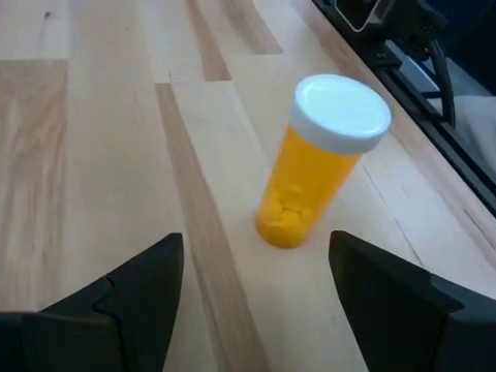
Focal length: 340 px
**Please report the up or down distance, in the wrist camera image, between the gripper's pointing line and the small orange bottle near 340,118. Reply in plain English.**
You need 4.3 cm up.

**Looking at this frame, should the TCP go left to align with the small orange bottle near 340,118? Return a boolean.**
False

